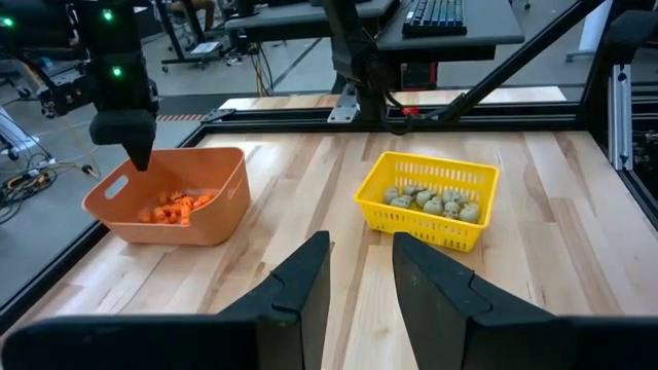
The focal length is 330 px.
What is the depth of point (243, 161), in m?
0.466
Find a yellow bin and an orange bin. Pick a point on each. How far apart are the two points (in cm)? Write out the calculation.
Yellow bin: at (401, 169), depth ≈ 47.0 cm
Orange bin: at (197, 171), depth ≈ 53.1 cm
Difference across the image ≈ 31.2 cm
Depth difference = 53.1 − 47.0 = 6.1 cm
Total distance = √(difference across the image² + depth difference²) = √(31.2² + 6.1²) = 31.8 cm
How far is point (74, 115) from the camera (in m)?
3.462
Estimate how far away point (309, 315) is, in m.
0.065
